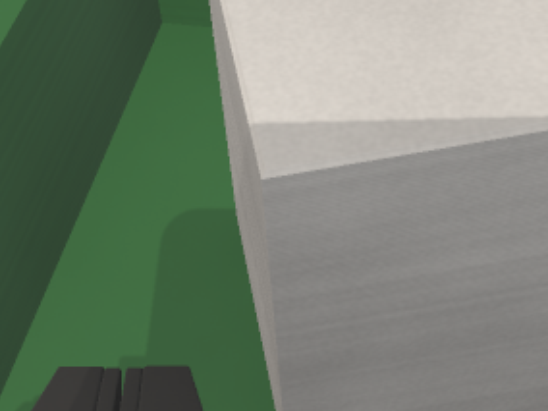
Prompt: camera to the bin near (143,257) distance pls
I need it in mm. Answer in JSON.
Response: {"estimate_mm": 174}

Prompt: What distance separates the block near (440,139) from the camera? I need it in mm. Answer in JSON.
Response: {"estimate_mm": 92}

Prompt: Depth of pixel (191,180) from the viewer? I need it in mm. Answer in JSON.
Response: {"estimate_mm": 185}

